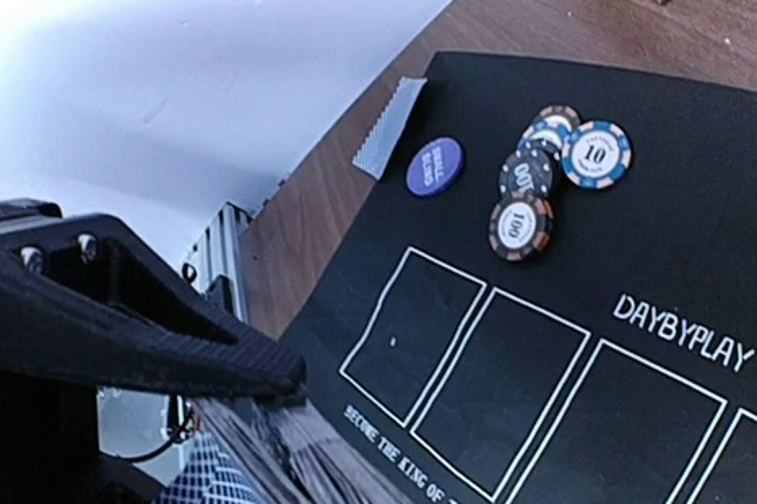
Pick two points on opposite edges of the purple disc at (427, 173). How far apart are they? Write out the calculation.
Actual size: about 4.6 cm
Endpoints: (411, 191), (458, 143)
Size in pixels = sqrt((458 - 411)^2 + (191 - 143)^2) = 67 px
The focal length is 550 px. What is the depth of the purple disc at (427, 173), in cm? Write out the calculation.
Depth = focal length * actual size / size in pixels = 550 * 4.6 / 67 = 37.8 cm
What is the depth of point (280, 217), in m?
0.52
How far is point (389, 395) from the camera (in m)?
0.33
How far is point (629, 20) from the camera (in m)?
0.31
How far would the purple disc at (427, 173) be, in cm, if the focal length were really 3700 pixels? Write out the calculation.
Depth = focal length * actual size / size in pixels = 3700 * 4.6 / 67 = 254.0 cm
